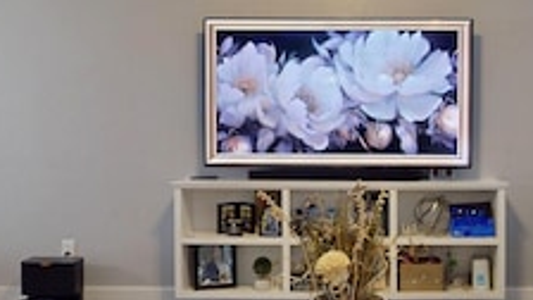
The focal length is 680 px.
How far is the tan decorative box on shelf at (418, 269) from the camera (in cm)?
385.7
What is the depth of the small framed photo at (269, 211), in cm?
395.5
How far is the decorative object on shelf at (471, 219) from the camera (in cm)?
389.2
